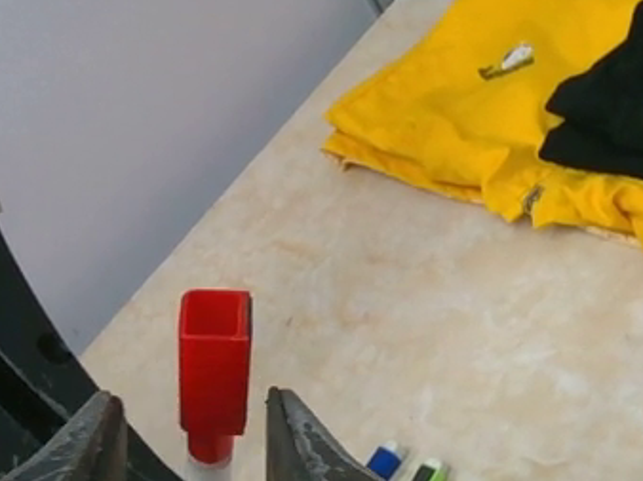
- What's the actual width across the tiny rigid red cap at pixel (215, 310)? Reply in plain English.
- The breadth of the tiny rigid red cap at pixel (215, 310) is about 1.2 cm.
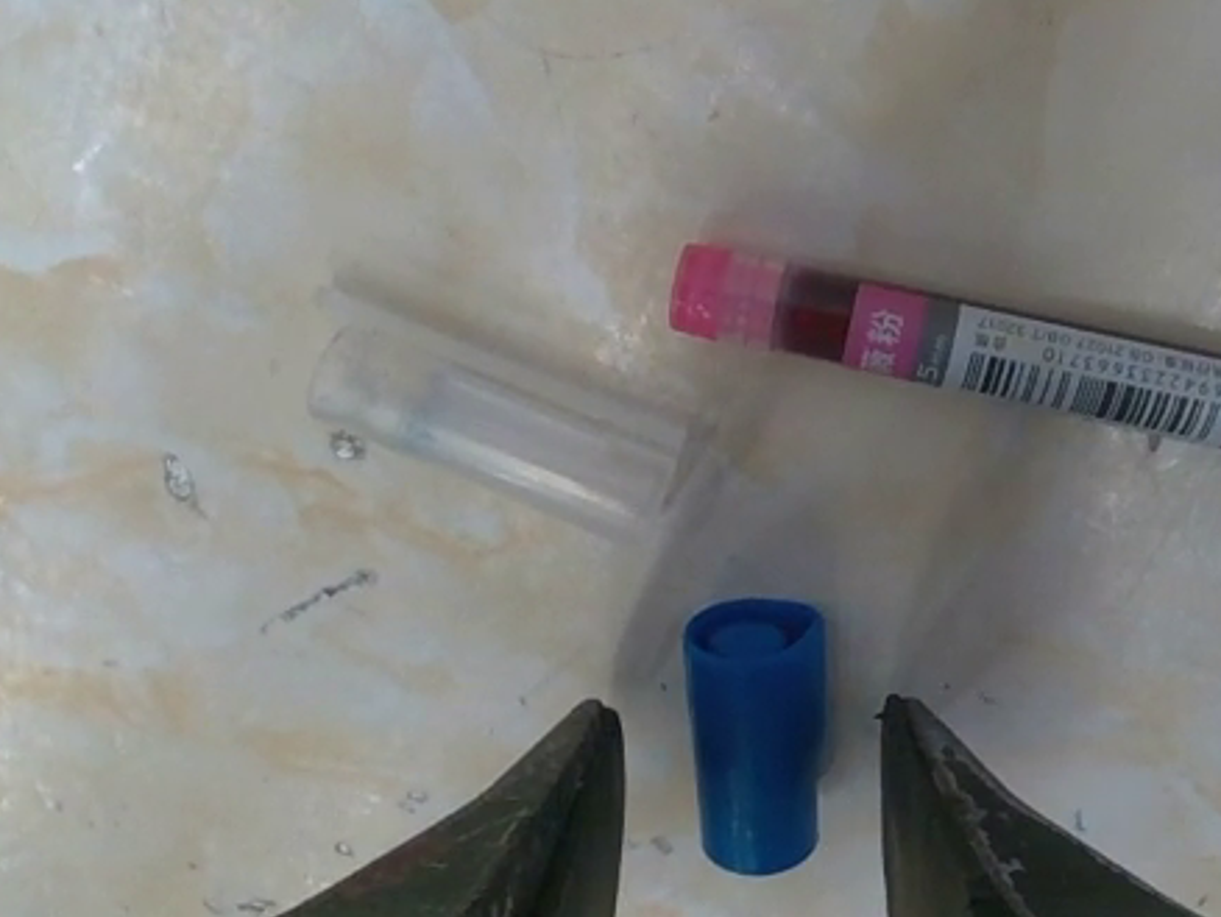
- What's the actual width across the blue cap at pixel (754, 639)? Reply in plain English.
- The breadth of the blue cap at pixel (754, 639) is about 1.5 cm.
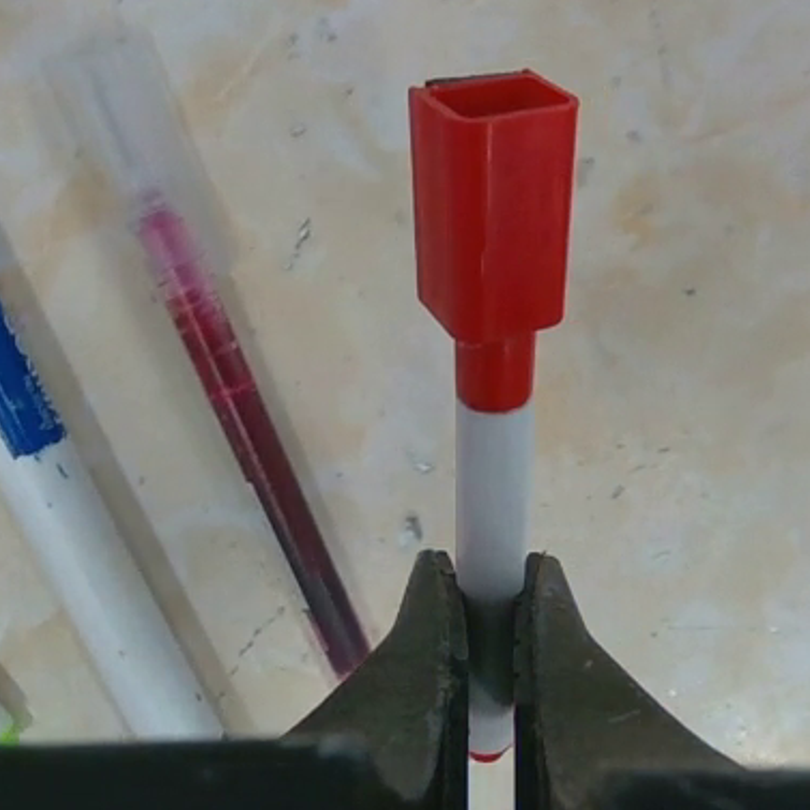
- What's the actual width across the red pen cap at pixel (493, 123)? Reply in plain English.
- The breadth of the red pen cap at pixel (493, 123) is about 1.5 cm.
